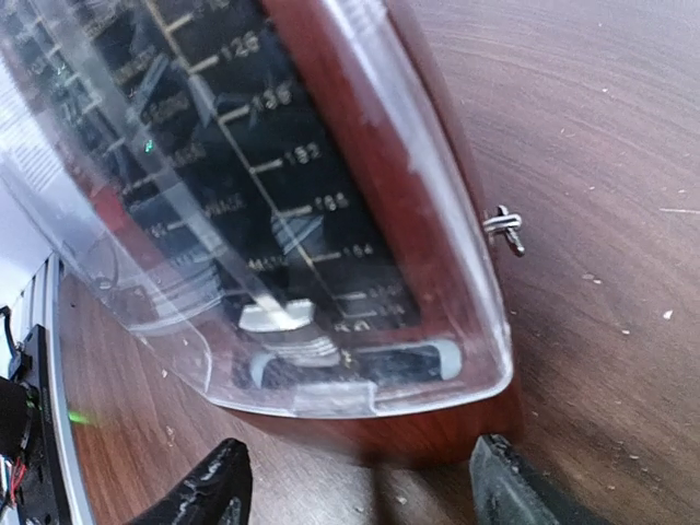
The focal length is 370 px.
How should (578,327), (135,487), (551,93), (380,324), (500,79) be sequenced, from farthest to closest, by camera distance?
(500,79), (551,93), (135,487), (578,327), (380,324)

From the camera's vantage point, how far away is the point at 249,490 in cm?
9.2

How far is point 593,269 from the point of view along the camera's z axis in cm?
13.3

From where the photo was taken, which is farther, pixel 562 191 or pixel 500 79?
pixel 500 79

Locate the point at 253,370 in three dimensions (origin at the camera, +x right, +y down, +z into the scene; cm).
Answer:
(-2.2, 2.4, 7.7)

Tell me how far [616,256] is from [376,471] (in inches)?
5.15

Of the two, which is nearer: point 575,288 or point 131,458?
point 575,288

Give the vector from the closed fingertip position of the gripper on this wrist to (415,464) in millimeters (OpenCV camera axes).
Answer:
(18, 13, 18)

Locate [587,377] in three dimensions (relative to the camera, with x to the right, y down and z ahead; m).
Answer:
(0.085, 0.043, 0.113)

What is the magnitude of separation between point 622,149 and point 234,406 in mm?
210

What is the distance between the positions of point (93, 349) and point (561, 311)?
0.941ft

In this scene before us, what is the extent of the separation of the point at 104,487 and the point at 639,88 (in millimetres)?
410

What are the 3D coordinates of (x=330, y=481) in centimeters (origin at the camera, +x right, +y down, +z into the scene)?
(-0.9, 8.5, 12.5)

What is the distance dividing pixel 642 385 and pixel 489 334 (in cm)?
9.6

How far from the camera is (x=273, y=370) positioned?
7.5cm

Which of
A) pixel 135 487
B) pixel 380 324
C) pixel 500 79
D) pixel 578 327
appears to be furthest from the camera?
pixel 500 79

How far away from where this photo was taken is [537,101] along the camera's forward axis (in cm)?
19.6

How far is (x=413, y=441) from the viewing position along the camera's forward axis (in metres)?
0.089

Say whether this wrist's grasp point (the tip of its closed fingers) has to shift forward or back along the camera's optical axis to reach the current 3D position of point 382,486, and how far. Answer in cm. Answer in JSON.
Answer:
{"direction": "forward", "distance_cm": 2.6}

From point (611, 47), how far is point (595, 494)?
289 mm

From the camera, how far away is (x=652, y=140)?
152 mm

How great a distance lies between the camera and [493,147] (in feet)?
0.616

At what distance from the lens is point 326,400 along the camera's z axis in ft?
0.249

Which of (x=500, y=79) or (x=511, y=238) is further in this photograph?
(x=500, y=79)

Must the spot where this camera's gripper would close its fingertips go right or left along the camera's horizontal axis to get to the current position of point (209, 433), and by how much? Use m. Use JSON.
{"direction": "left", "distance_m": 0.071}

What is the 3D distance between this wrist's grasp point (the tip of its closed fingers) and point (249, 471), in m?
0.034

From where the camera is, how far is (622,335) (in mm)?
115
